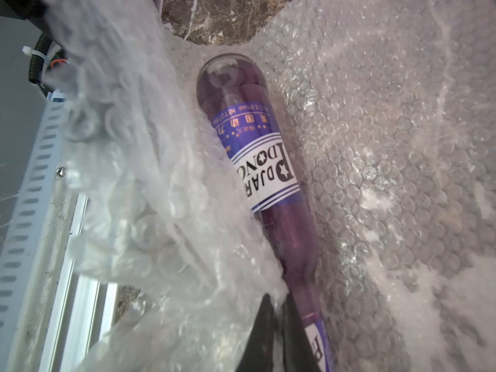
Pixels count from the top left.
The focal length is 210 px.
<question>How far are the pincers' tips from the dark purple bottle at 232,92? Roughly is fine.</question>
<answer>0.12 m</answer>
